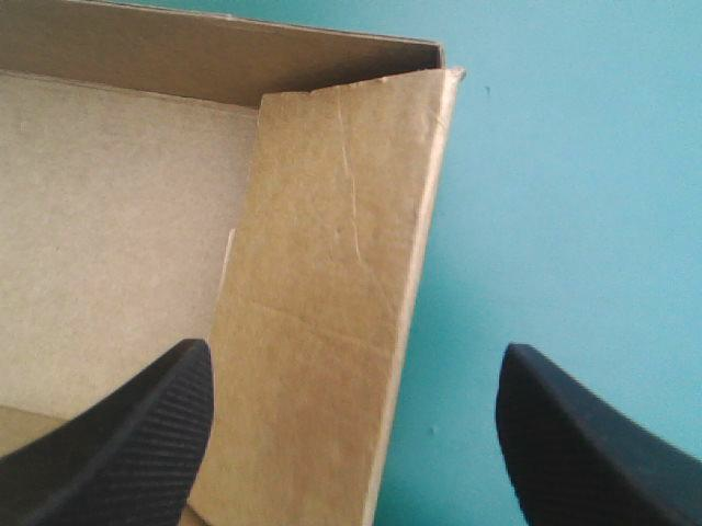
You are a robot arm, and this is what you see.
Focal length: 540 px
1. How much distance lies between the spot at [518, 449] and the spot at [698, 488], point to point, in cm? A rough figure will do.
4cm
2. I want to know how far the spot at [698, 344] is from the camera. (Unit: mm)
258mm
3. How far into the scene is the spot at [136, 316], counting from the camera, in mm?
276mm
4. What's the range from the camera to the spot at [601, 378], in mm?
262mm
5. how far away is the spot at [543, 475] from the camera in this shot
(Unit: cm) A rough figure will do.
10cm
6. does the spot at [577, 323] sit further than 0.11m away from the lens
Yes
